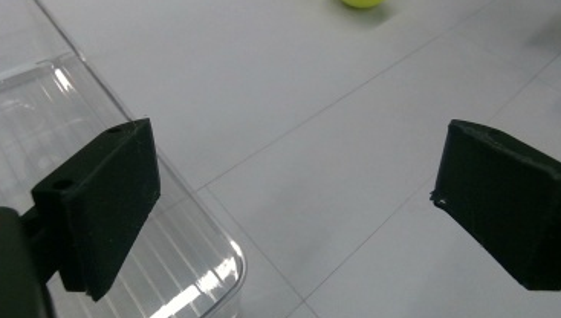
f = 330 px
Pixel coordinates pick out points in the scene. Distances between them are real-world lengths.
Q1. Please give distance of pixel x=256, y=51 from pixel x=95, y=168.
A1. 24.9 centimeters

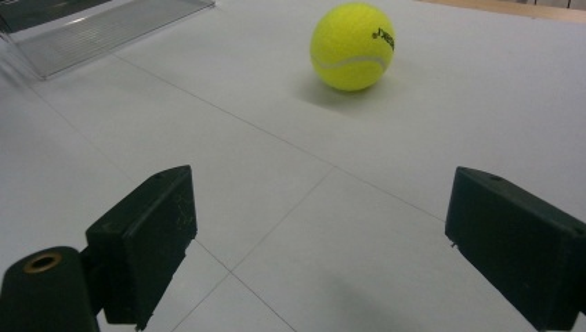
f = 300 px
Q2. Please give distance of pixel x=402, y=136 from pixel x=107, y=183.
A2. 21.3 centimeters

